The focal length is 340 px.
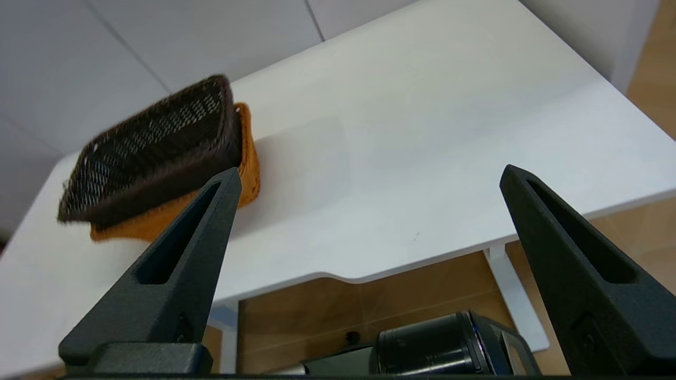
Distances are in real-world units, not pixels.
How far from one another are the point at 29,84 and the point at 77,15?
0.792 feet

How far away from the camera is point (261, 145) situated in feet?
2.162

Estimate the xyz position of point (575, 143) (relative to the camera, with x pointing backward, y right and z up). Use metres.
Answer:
(-0.424, 0.297, 0.061)

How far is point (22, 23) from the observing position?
2.346ft

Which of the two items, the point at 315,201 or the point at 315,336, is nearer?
the point at 315,201

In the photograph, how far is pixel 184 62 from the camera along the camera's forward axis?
0.819m

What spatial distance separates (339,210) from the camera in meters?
0.494

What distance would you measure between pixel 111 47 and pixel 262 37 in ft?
1.121

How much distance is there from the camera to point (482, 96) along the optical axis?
0.534m

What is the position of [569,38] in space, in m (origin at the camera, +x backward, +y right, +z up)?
(-0.574, 0.391, 0.261)

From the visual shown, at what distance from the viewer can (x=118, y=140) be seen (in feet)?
2.071

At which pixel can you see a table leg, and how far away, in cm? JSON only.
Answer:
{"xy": [510, 295], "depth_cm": 91.2}

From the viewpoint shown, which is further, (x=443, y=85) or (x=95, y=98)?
(x=95, y=98)

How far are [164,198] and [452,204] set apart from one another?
40.1 cm

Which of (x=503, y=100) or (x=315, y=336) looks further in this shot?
(x=315, y=336)

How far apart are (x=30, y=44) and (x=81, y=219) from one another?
545mm

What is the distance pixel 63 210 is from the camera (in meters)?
0.516

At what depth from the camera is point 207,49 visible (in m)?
0.802
